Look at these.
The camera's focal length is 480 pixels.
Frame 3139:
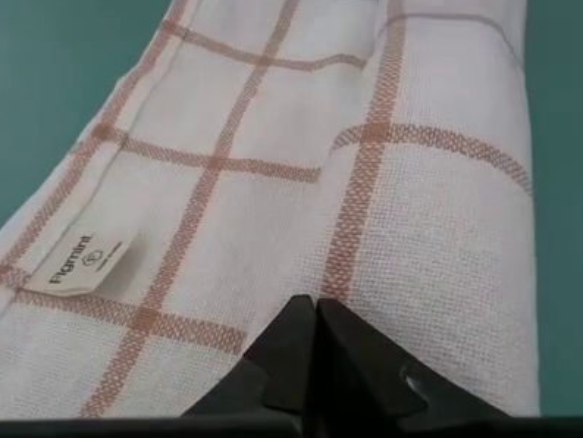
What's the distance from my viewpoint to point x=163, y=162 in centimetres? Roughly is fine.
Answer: 17
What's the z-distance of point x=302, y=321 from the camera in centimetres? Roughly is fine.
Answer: 9
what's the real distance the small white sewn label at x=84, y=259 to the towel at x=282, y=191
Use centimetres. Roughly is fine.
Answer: 7
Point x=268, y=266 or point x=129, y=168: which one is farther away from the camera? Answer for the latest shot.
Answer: point x=129, y=168
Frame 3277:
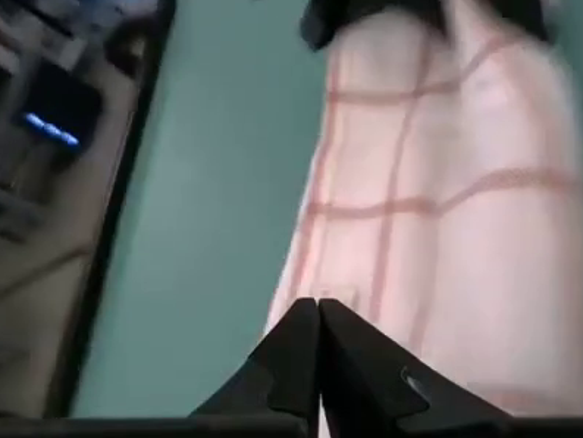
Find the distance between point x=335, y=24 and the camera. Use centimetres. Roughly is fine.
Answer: 29
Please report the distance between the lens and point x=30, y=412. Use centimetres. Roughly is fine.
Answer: 226
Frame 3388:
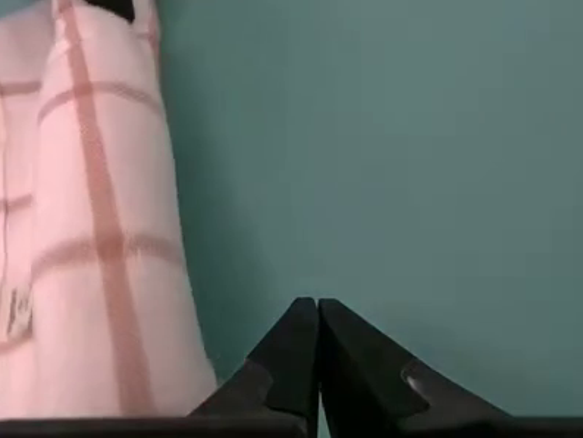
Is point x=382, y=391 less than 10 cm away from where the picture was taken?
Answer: yep
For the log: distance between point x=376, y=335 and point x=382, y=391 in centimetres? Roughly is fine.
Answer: 2
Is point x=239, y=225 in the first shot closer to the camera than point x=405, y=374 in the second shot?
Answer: nope
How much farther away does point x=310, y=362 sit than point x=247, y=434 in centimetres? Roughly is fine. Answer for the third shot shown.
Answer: 4
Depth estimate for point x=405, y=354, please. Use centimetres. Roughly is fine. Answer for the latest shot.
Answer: 8
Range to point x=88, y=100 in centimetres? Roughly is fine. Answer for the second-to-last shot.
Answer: 348
